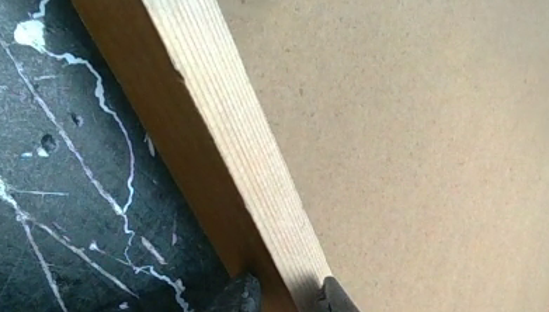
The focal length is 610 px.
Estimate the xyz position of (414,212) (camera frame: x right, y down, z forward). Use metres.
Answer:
(0.048, 0.020, 0.206)

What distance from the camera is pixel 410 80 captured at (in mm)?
193

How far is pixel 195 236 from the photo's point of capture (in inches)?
5.55

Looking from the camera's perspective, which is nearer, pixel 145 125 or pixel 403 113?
pixel 145 125

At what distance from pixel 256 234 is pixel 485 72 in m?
0.145

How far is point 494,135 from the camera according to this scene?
0.822ft

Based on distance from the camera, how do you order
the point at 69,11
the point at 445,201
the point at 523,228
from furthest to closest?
the point at 523,228
the point at 445,201
the point at 69,11

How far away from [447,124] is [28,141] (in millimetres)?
150

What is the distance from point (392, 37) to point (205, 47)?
0.086 m

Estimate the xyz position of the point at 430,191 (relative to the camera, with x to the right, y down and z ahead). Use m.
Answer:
(0.055, 0.013, 0.213)

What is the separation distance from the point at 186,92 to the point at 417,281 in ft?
0.451

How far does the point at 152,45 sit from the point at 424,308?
158mm

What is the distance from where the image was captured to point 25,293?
0.110 metres

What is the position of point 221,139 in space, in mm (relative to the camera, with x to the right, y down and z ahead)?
(-10, -3, 116)

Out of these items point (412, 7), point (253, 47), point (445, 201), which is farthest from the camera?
point (445, 201)

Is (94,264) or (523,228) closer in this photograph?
(94,264)

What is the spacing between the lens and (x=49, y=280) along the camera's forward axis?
114 millimetres

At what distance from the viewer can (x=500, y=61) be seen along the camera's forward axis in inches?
9.66

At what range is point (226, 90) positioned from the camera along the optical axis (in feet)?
0.379

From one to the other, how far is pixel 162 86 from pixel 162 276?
0.045m

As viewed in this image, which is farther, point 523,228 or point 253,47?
point 523,228

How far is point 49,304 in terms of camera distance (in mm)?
114

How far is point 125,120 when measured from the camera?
12.3cm
